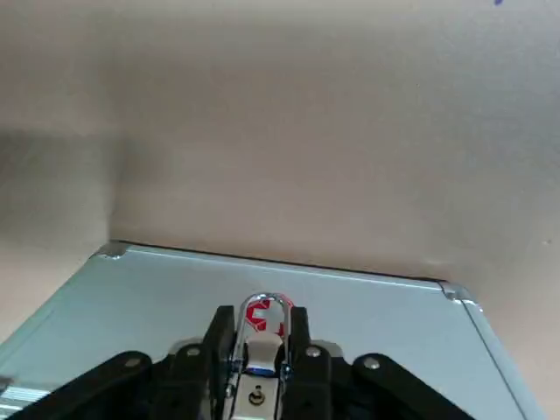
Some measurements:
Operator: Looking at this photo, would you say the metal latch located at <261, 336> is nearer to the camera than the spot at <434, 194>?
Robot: yes
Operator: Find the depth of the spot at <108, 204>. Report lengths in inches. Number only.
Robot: 8.8
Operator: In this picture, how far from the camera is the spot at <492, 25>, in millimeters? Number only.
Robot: 156
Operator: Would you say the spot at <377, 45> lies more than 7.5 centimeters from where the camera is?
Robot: yes
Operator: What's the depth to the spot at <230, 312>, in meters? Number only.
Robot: 0.144
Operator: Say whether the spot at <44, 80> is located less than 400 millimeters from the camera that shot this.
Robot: yes
